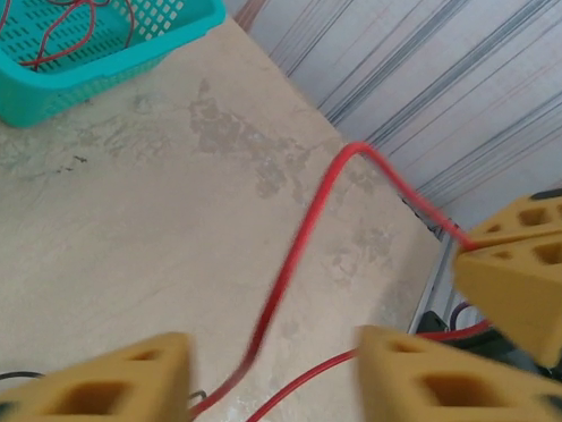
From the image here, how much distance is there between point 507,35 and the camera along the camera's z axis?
0.567 m

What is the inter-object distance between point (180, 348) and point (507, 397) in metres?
0.055

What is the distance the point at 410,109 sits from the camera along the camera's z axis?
0.673 metres

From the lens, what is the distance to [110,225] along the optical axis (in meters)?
0.383

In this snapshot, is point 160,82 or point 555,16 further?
point 555,16

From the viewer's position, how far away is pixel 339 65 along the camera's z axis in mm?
689

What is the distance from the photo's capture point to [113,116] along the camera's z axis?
44.0cm

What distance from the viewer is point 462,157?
67.4 cm

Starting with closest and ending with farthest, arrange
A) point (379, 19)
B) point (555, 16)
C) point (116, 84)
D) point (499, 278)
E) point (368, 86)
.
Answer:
1. point (499, 278)
2. point (116, 84)
3. point (555, 16)
4. point (379, 19)
5. point (368, 86)

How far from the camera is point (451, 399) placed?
0.075 meters

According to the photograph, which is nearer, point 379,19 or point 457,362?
point 457,362

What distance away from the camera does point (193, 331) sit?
0.381m

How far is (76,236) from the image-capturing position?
1.182 ft

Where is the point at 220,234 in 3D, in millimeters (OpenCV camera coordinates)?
(-61, 23, 448)

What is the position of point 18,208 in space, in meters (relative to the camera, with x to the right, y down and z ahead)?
(-0.209, -0.002, 0.343)

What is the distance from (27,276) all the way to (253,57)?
442 mm

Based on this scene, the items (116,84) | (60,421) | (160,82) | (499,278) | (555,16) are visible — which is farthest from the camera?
(555,16)

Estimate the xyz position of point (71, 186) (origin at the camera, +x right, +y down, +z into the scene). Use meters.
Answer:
(-0.183, -0.021, 0.378)

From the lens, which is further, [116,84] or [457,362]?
[116,84]

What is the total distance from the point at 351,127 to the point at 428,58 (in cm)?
16.4

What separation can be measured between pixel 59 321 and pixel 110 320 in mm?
37

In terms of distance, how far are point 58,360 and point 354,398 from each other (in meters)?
0.277

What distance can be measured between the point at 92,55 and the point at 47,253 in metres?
0.233
